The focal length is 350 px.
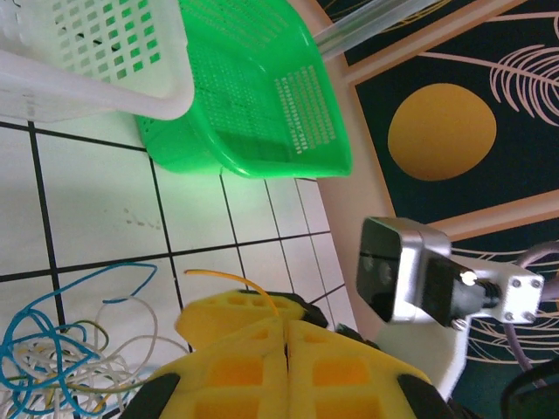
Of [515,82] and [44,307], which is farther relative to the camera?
[515,82]

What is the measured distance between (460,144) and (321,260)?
323mm

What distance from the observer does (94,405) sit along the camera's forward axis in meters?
0.22

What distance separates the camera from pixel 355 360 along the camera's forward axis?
0.07m

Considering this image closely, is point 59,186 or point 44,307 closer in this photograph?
point 44,307

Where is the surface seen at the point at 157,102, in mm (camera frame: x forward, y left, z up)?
(198, 69, 63)

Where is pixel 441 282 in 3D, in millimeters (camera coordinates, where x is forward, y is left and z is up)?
(132, -63, -27)

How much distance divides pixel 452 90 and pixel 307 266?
41.3 cm

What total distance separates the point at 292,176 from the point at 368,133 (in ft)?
1.29

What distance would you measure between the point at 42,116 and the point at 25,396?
168 millimetres

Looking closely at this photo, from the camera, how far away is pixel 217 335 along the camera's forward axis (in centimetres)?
17.2

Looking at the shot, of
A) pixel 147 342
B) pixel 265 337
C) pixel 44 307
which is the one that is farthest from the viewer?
pixel 147 342

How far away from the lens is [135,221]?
289 millimetres

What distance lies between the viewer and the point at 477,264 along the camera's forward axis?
13.5cm

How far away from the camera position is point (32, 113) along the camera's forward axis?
0.697ft

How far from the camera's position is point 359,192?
696mm

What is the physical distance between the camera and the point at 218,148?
252 millimetres

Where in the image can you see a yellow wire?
(223, 275)
